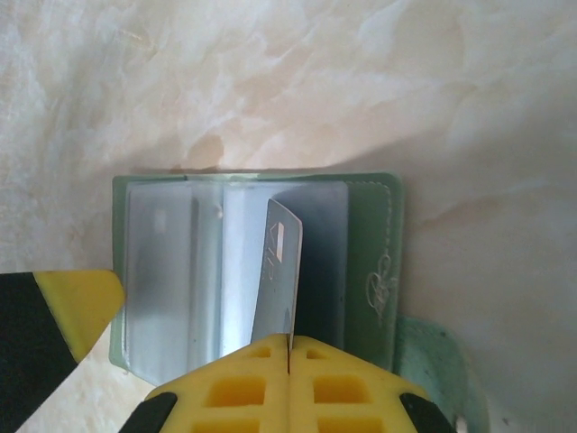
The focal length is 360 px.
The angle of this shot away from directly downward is 38°.
